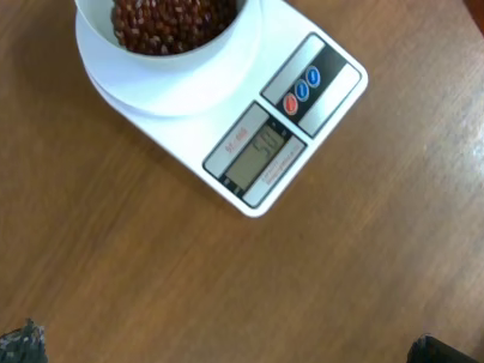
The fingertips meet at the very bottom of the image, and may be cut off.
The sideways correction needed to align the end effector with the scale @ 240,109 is 7 mm right.
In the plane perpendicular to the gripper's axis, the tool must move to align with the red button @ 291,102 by 48 mm right and 17 mm up.
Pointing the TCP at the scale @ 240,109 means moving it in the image up.
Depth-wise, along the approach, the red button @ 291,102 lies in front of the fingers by 248 mm.
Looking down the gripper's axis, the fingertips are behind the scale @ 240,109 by 242 mm.
